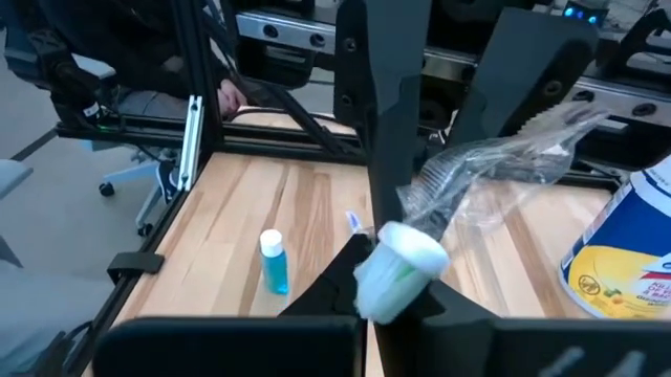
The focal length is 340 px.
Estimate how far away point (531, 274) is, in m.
0.459
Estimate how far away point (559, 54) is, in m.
0.098
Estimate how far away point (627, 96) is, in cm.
11.6
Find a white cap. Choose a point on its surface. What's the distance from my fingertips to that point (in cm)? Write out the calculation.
Where the fingertips would meet: at (368, 248), depth: about 10.9 cm
White cap: at (271, 236), depth: about 36.1 cm
Ahead = object depth - fingertip depth = 36.1 - 10.9 = 25.2 cm
Right of the fingertips: about -7.9 cm
Down from the fingertips: about 3.0 cm
Total distance = sqrt(ahead^2 + right^2 + down^2) = sqrt(25.2^2 + (-7.9)^2 + 3.0^2) = 26.6 cm
